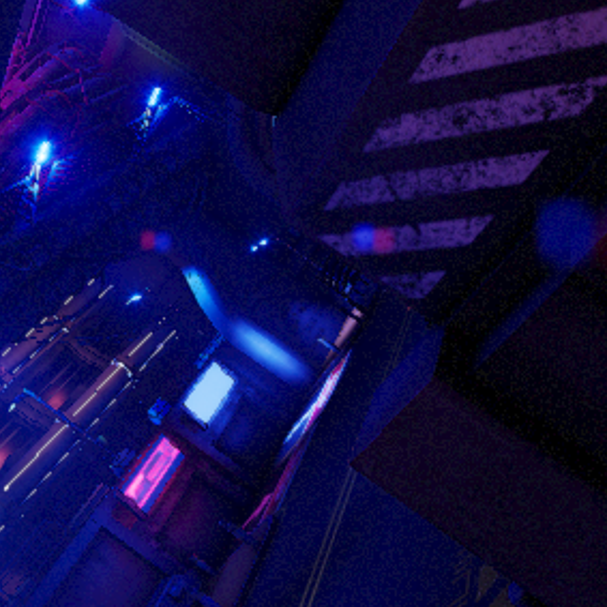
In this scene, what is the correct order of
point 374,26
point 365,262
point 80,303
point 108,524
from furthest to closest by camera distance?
point 80,303
point 108,524
point 365,262
point 374,26

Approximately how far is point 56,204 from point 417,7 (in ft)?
78.2

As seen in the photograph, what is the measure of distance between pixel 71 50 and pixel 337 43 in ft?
120

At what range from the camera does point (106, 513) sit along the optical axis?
2491 cm

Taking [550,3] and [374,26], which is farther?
[374,26]

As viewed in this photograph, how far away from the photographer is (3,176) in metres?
28.9

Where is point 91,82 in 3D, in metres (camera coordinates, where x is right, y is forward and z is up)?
(-10.90, 33.41, 11.35)

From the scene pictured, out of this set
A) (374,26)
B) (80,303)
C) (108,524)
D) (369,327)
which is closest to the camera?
(374,26)

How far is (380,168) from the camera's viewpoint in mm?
3239

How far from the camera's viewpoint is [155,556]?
24.9 metres

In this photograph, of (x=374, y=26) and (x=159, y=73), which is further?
(x=159, y=73)

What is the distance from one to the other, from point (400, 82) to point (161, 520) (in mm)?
26180

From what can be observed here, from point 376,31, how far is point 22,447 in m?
32.8

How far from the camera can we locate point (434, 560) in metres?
9.67

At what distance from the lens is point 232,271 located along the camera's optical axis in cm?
3546

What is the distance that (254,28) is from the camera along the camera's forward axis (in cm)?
348

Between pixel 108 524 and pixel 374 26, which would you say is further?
pixel 108 524

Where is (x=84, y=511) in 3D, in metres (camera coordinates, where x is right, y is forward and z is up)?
(-8.03, 25.19, -7.45)

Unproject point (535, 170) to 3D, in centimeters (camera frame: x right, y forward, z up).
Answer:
(100, 303, 59)

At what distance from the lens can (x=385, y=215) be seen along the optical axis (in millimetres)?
3356

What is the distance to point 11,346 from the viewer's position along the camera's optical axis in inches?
1331

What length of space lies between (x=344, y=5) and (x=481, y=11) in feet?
2.44

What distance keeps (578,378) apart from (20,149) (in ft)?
99.3
